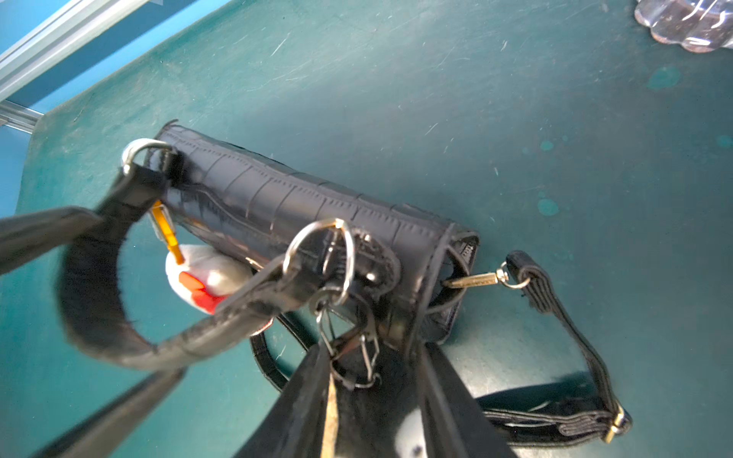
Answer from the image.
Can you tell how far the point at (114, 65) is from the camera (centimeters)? 45.2 centimeters.
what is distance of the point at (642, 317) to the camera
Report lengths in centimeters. 16.6 centimeters.
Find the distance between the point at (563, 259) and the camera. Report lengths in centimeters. 18.5 centimeters.
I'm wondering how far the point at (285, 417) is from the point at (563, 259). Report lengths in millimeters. 203 millimeters.
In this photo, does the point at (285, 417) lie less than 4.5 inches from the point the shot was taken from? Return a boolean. True
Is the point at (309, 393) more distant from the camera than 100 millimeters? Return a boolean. False
